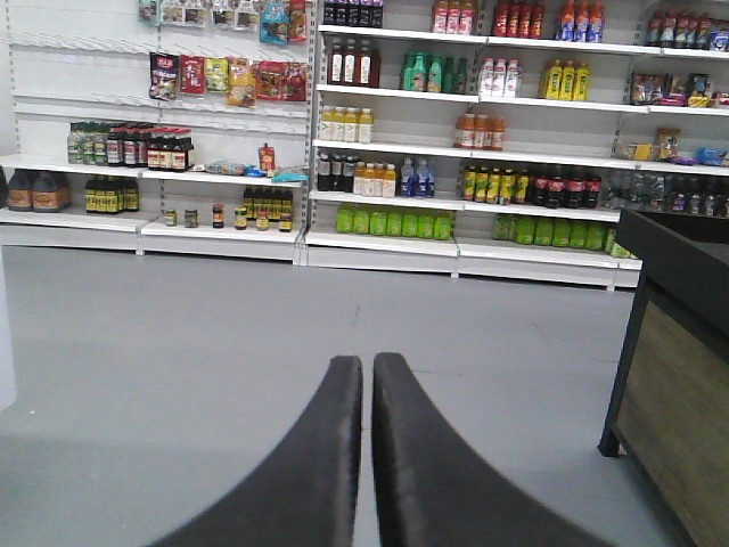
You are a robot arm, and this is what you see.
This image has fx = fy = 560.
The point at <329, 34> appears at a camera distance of 3.1 meters.
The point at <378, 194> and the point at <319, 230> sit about 0.5 meters from each other.
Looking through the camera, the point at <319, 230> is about 3.4 meters away.
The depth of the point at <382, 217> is 3.3 meters.
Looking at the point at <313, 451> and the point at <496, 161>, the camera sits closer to the point at <313, 451>.
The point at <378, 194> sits 3.2 meters from the camera.
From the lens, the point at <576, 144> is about 3.4 meters away.
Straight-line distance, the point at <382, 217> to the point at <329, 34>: 1.0 meters.
